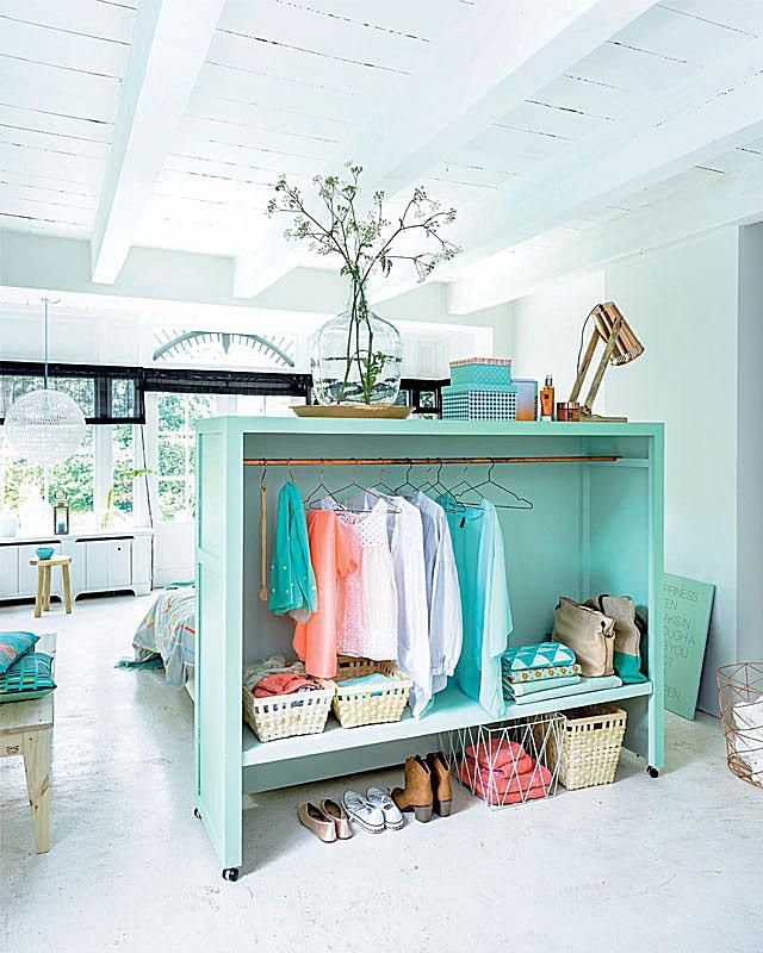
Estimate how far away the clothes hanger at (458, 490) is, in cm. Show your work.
Endpoints: (435, 496), (483, 496)
Real span ≈ 20.1 cm
Span in pixels = 483 - 435 = 48 px
Focal length ≈ 790 px
Depth = focal length × real span / span in pixels = 790 × 20.1 / 48 = 330.8 cm
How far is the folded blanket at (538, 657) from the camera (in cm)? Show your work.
Endpoints: (501, 660), (573, 653)
Real span ≈ 28.4 cm
Span in pixels = √((573 - 501)² + (660 - 653)²) = 72 px
Depth = focal length × real span / span in pixels = 790 × 28.4 / 72 = 311.6 cm
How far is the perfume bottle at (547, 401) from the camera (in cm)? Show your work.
Endpoints: (547, 376), (547, 420)
Real span ≈ 18.3 cm
Span in pixels = 420 - 376 = 44 px
Depth = focal length × real span / span in pixels = 790 × 18.3 / 44 = 328.6 cm
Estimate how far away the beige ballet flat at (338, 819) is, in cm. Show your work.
Endpoints: (327, 798), (348, 839)
Real span ≈ 16.4 cm
Span in pixels = √((348 - 327)² + (839 - 798)²) = 46 px
Depth = focal length × real span / span in pixels = 790 × 16.4 / 46 = 281.7 cm
